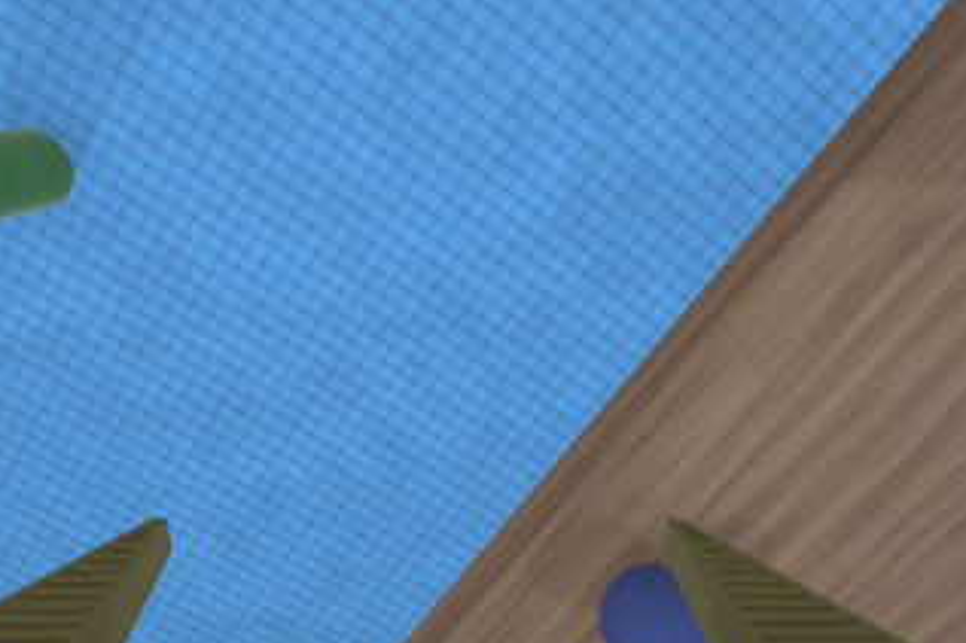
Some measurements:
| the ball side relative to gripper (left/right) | Right |
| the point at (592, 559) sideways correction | Right by 6.3 cm |
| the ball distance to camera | 22.6 cm |
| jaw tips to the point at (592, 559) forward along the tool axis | 8.6 cm |
